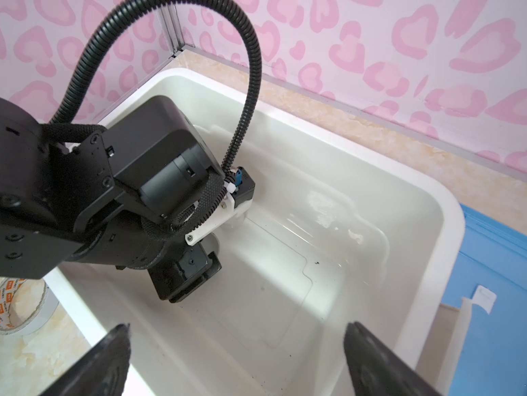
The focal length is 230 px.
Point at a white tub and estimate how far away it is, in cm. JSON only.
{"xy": [346, 195], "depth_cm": 23.1}
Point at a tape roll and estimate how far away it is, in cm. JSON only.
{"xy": [1, 302], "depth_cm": 34.1}
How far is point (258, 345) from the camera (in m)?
0.29
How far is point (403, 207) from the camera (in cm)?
19.3
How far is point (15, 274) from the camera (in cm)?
12.0
